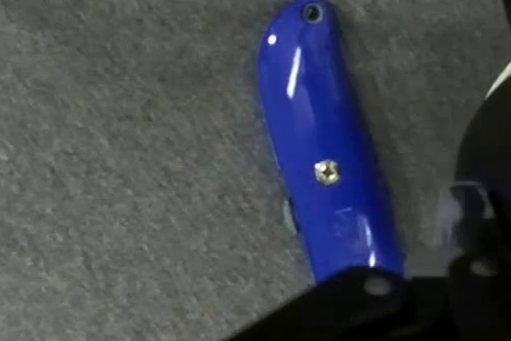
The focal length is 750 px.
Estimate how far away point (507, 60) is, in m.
0.267
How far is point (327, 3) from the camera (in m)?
0.262
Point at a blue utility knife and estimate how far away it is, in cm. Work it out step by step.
Position in the image: (309, 100)
Edge pixels: (275, 156), (365, 131)
Apparent size = √((365 - 275)² + (156 - 131)²) = 93 px
Physical size ≈ 3.3 cm
Depth = focal length × physical size / apparent size = 750 × 3.3 / 93 = 26.6 cm
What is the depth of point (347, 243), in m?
0.267
